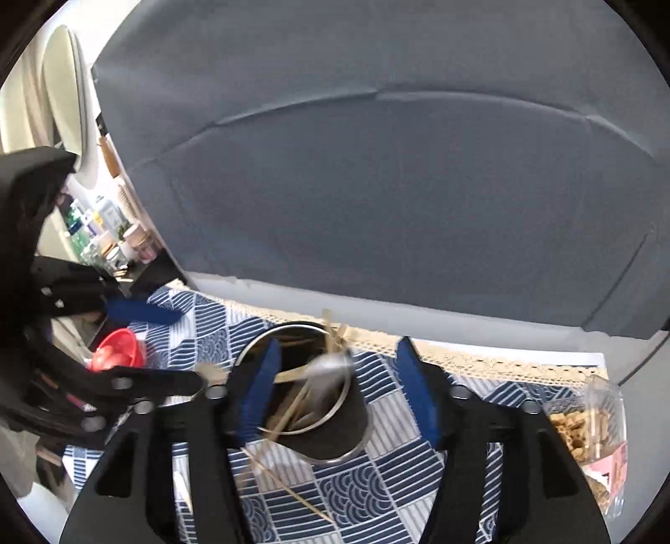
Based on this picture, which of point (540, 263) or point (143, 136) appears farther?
point (143, 136)

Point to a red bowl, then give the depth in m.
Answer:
[121, 347], 0.395 m

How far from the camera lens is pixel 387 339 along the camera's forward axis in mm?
369

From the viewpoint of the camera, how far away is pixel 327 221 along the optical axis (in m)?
0.33

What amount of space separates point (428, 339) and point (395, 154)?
0.26m

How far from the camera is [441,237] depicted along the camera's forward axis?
0.28 metres

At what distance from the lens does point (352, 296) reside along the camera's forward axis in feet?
1.40

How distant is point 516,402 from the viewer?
24.7 centimetres

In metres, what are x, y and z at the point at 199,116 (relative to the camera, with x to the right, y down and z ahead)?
(-0.184, -0.220, 0.266)

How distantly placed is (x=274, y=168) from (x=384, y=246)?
17.1cm

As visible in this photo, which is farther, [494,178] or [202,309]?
[202,309]

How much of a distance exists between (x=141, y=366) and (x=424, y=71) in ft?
2.00

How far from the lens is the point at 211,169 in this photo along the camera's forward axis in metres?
0.33

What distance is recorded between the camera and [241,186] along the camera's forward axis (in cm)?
33.7

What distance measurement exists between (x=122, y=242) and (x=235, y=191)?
0.47m

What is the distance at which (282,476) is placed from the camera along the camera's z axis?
248mm

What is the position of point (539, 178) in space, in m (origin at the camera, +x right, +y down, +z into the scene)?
(0.204, -0.099, 0.181)

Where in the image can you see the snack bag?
(586, 435)
